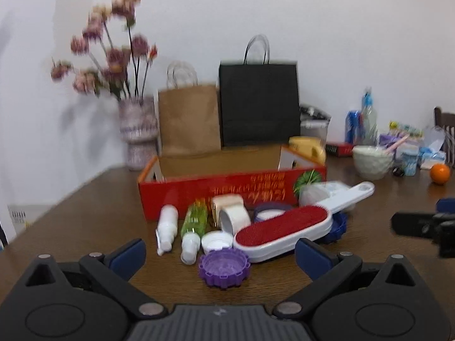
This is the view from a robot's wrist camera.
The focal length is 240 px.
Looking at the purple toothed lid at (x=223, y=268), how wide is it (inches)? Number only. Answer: 2.1
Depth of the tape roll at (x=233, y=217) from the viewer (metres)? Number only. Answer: 0.294
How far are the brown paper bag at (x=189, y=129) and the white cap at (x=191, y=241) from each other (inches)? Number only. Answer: 21.2
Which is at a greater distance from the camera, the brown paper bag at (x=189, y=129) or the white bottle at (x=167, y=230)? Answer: brown paper bag
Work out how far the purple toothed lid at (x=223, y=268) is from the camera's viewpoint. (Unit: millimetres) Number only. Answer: 224
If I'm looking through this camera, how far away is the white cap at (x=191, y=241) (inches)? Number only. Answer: 10.7
